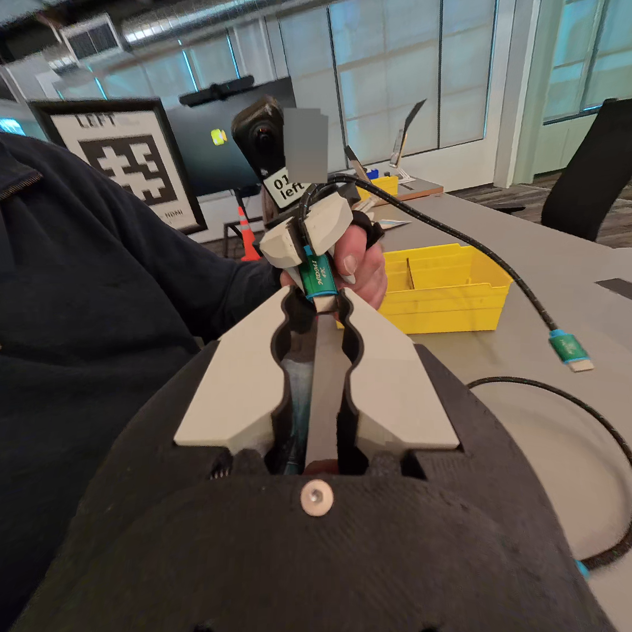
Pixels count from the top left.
I want the depth gap: how far behind point <191, 101> is point <284, 71>? (in m)
Point <284, 71> sits 1.01 m further back.

Estimate how far from the lens point <63, 259> is. (in m)
About 0.28 m.

distance from camera to point <60, 407>? (in m)
That's 0.23 m.

Which of point <418, 9> and point <106, 225> is at the greater distance from the camera?
Point <418, 9>, I'd say.

I'd like the distance from the camera to point <381, 151>. (in m)
About 4.61 m from the camera.

Let me check the distance from point <60, 407> to point <381, 151>. (in m)
The distance is about 5.45 m.

Estimate the distance that separates point <418, 9> and point <106, 225>. (in m)
Estimated: 5.66 m.

